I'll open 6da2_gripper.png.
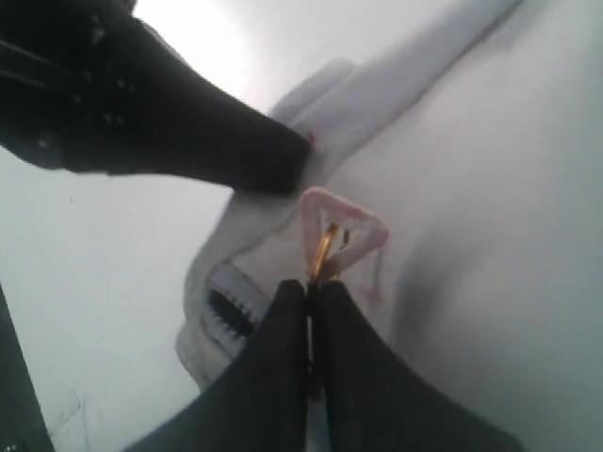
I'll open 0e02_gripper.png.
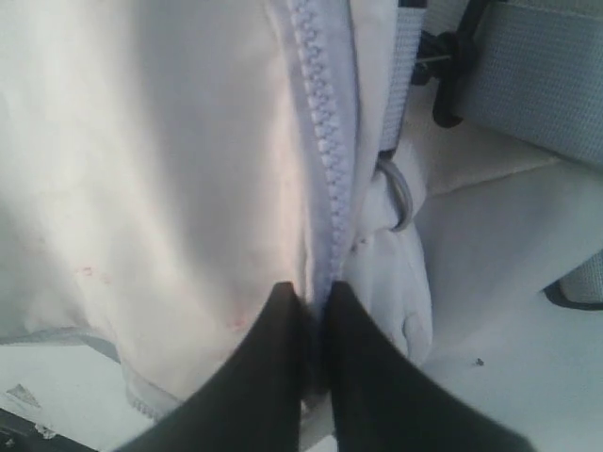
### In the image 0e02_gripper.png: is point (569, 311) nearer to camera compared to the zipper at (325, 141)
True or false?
False

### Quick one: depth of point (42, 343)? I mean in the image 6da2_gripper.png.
43.6cm

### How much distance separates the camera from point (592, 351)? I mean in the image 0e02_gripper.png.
19.4cm

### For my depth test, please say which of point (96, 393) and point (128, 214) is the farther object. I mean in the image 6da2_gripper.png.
Point (128, 214)

